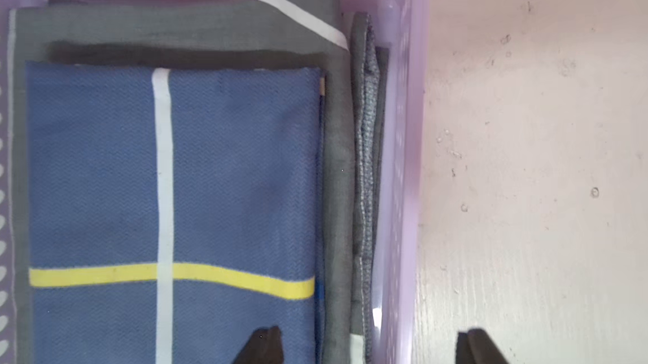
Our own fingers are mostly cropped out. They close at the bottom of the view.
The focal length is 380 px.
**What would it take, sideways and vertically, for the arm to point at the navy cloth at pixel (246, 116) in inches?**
2.6 left / 0.6 up

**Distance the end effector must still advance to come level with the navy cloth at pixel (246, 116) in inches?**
4.0

